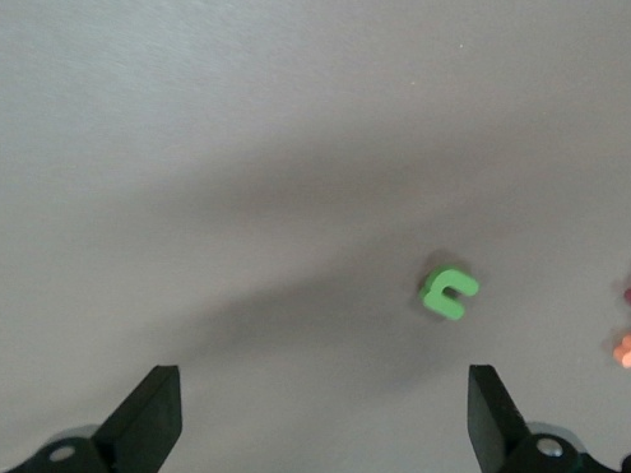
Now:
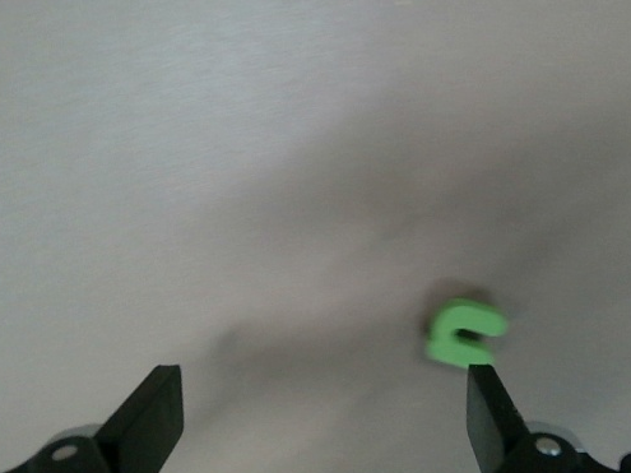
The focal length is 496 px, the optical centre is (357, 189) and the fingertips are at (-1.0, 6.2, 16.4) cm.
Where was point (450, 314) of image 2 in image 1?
[443, 275]
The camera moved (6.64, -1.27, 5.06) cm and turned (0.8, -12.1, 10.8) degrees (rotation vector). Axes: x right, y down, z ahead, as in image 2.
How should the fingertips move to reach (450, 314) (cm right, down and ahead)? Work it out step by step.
Match in image 1: (443, 275)
Lens distortion: small
Corrected for the turn = (443, 275) rotated by (-0.8, 12.1, -10.8) degrees = (573, 259)
Parallax in x = 573 - 450 = 123 px
Pixels from centre = 573 - 357 = 216 px
Depth = (focal length × move right - pixels from centre × move ahead) / parallax = (496 × 6.64 - 216 × 5.06) / 123 = (3293.44 - 1092.96) / 123 = 2200.48 / 123 = 17.9 cm
Right of the camera = (x - centre x) × depth / focal length = (450 - 357) × 17.9 / 496 = 3.4 cm
Down from the camera = (y - centre y) × depth / focal length = (314 - 189) × 17.9 / 496 = 4.5 cm
From the fingertips = (right, down, depth) - fingertips = (3.4, 4.5, 17.9) - (-1.0, 6.2, 16.4) = (4.4, -1.7, 1.5) cm
If I closed now, would that point be between the fingertips? no
